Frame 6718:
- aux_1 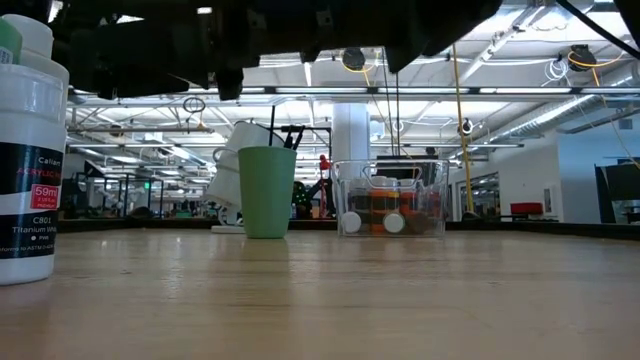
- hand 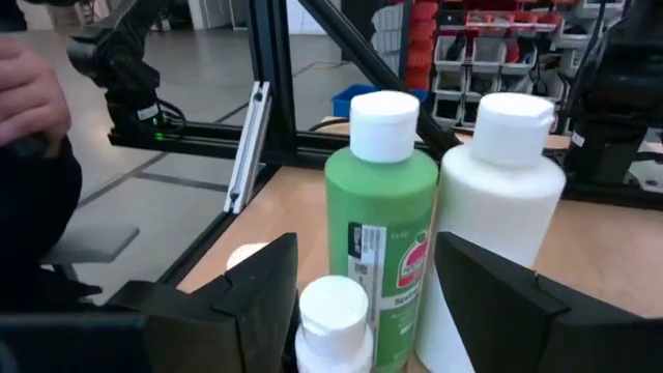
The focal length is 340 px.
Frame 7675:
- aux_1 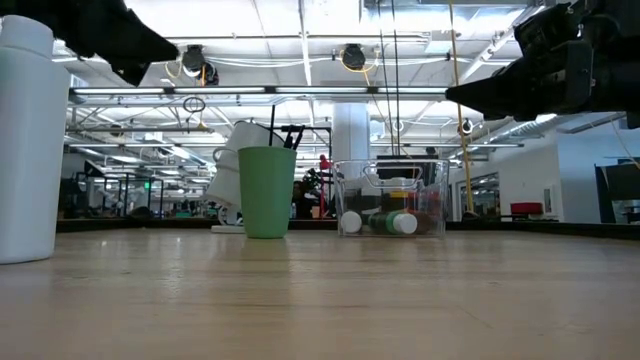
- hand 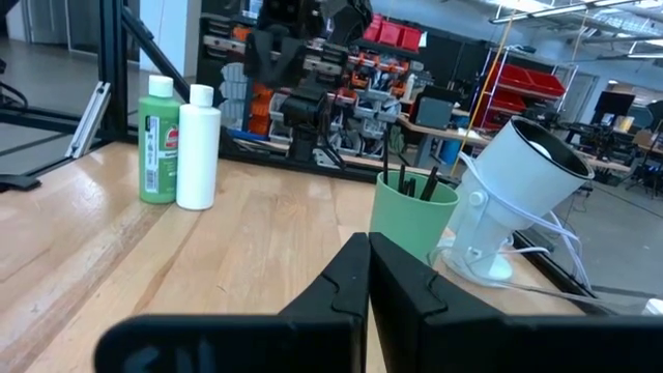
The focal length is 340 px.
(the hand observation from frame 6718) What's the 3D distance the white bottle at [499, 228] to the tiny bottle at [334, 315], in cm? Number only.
7.6
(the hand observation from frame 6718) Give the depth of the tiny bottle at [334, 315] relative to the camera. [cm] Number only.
12.6
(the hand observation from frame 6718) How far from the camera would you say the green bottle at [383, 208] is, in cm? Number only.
13.5
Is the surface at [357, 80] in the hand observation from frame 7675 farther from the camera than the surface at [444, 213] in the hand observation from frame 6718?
yes
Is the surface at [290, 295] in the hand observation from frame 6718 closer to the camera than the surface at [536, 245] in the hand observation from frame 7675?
yes
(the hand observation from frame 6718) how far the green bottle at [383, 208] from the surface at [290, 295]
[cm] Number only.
5.7
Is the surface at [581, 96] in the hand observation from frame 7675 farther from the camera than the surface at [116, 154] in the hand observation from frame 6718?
yes
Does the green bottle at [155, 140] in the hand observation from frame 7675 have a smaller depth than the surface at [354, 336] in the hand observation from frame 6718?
no
